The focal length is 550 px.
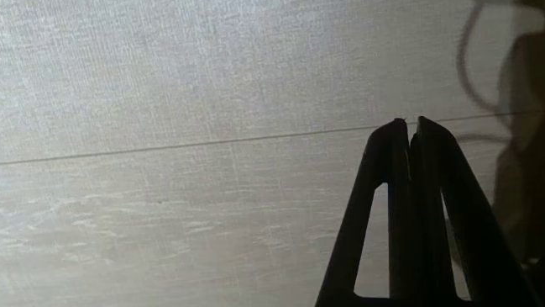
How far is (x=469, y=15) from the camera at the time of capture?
0.423 meters

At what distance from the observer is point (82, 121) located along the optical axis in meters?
0.526

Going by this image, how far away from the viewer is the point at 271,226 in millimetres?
535

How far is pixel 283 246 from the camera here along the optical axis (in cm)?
54.2

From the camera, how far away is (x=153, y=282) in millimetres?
589

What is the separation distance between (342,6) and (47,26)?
0.249 metres

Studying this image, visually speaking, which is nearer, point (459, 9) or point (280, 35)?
point (459, 9)

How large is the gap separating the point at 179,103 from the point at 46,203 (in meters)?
0.178

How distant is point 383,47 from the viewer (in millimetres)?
446

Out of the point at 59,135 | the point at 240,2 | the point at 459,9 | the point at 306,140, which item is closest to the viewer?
the point at 459,9

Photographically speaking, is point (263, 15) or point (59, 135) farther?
point (59, 135)

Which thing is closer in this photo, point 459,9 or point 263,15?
point 459,9

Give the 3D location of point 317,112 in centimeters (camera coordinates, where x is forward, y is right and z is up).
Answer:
(48.0, 4.1, 3.6)

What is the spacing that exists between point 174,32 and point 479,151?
11.06 inches

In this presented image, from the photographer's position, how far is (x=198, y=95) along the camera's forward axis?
49.4 centimetres

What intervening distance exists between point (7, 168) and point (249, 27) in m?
0.277

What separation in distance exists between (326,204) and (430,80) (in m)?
0.151

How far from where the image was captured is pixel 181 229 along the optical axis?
55.5 centimetres

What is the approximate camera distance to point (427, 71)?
44.8 centimetres

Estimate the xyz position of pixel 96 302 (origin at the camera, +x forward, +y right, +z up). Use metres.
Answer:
(0.615, -0.182, -0.157)

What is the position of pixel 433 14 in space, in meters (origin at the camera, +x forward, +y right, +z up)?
(0.429, 0.130, 0.112)

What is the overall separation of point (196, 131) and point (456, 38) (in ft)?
0.792

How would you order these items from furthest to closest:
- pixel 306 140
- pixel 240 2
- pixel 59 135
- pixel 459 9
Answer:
1. pixel 59 135
2. pixel 306 140
3. pixel 240 2
4. pixel 459 9
